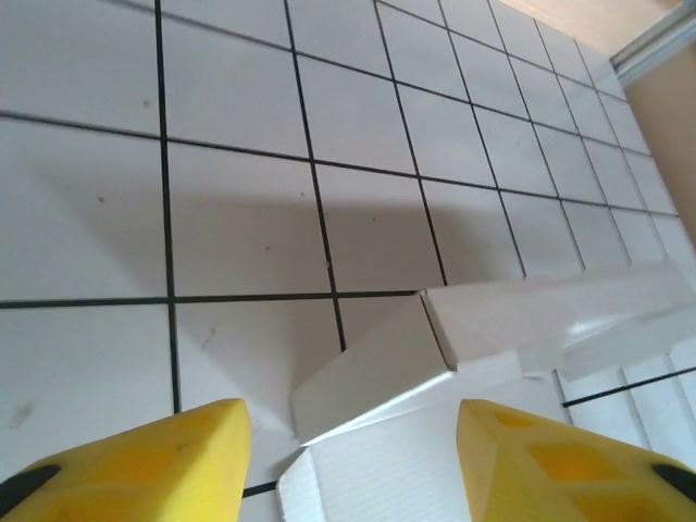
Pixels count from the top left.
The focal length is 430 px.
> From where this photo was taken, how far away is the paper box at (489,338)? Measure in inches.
5.8 inches
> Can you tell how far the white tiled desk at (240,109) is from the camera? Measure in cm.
29.4 centimetres
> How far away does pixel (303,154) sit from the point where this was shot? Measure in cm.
30.7 centimetres
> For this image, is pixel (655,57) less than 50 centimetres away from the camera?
no
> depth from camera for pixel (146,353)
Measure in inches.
8.3 inches
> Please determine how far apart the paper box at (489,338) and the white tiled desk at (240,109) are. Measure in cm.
23.2 centimetres
